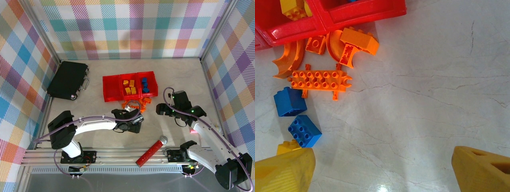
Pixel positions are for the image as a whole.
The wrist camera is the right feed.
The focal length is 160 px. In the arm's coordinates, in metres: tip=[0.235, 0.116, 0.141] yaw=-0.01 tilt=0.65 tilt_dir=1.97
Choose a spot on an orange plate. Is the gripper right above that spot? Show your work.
Orange plate: at (319, 80)
Going straight down, the gripper lands at: (409, 133)
Error right in the picture ≈ -0.138 m
Error up in the picture ≈ 0.082 m
Picture right, in the arm's axes = (cos(yaw), sin(yaw)) = (cos(-0.01), sin(-0.01)) = (1.000, -0.010)
Picture up, in the arm's axes = (-sin(yaw), cos(yaw)) = (0.010, 1.000)
Move = error right × picture right + error up × picture up = -0.138 × (1.000, -0.010) + 0.082 × (0.010, 1.000) = (-0.137, 0.083) m
New position = tip + move = (0.235, 0.116) + (-0.137, 0.083) = (0.098, 0.199) m
Distance to move = √((-0.137)² + 0.083²) = 0.160 m
Lined up (within 0.02 m)? 0.160 ≥ 0.02, so no
